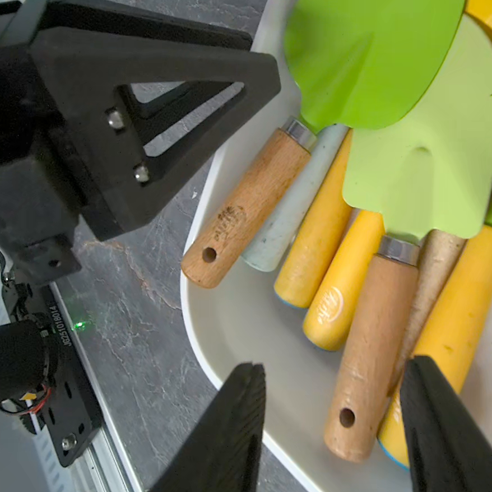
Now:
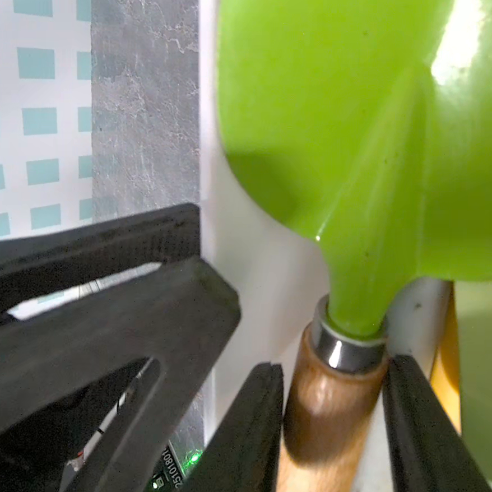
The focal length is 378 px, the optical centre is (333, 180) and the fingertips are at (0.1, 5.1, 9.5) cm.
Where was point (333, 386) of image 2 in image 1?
[290, 147]
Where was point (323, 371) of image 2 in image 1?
[287, 140]
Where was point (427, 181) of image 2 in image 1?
[360, 79]
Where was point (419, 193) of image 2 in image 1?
[355, 83]
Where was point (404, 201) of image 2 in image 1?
[348, 82]
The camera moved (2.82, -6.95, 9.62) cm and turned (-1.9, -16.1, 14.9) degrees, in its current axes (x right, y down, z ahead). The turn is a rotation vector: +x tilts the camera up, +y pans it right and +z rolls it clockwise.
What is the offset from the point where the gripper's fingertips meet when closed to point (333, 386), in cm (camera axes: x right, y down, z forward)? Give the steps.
Match in image 1: (290, 147)
Lens distortion: small
With the camera's turn undone = (290, 147) rotated by (1.9, 16.1, -14.9) degrees = (387, 133)
Parallax in y = 133 − 386 = -253 px
Pixels from centre = 133 − 180 = -47 px
Depth = (focal length × move down − pixels from centre × move ahead) / parallax = (378 × (-6.95) − (-47) × 9.62) / (-253) = (-2627.1 − (-452.14)) / (-253) = -2174.96 / (-253) = 8.6 cm
Right of the camera ≈ 0.0 cm
Down from the camera ≈ 4.4 cm
Offset = (right, down, depth) − fingertips = (0.0, 4.4, 8.6) − (0.1, 5.1, 9.5) = (-0.1, -0.7, -0.9) cm
If I closed now, would that point be between the fingertips? yes
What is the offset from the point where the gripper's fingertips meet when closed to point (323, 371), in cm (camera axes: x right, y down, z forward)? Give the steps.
Match in image 1: (287, 140)
Lens distortion: small
With the camera's turn undone = (287, 140) rotated by (1.9, 16.1, -14.9) degrees = (382, 127)
Parallax in y = 127 − 371 = -244 px
Pixels from centre = 127 − 180 = -53 px
Depth = (focal length × move down − pixels from centre × move ahead) / parallax = (378 × (-6.95) − (-53) × 9.62) / (-244) = (-2627.1 − (-509.86)) / (-244) = -2117.24 / (-244) = 8.7 cm
Right of the camera ≈ -0.2 cm
Down from the camera ≈ 4.1 cm
Offset = (right, down, depth) − fingertips = (-0.2, 4.1, 8.7) − (0.1, 5.1, 9.5) = (-0.3, -1.0, -0.8) cm
If I closed now, would that point be between the fingertips? maybe
